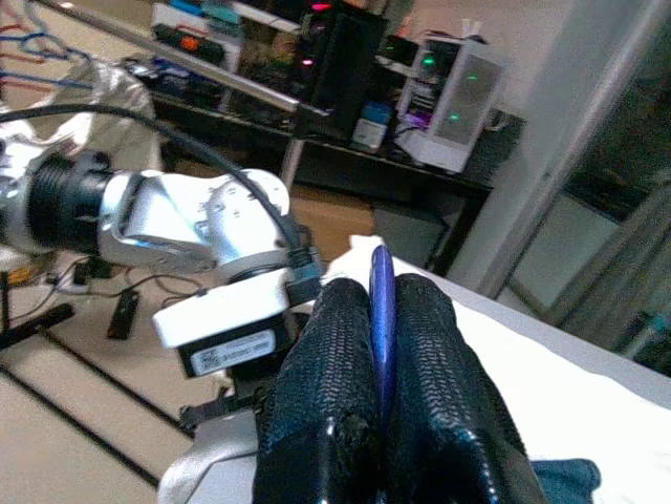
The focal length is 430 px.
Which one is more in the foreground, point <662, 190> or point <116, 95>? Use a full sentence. Of point <662, 190> and point <116, 95>, the camera is closer to point <116, 95>.
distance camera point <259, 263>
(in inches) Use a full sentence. The camera is separated from point <259, 263> by 9.5 inches.
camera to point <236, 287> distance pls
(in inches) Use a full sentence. From the lens, point <236, 287> is about 7.0 inches away.
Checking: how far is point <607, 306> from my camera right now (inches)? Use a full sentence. The distance between the lens and point <607, 306> is 49.7 inches.
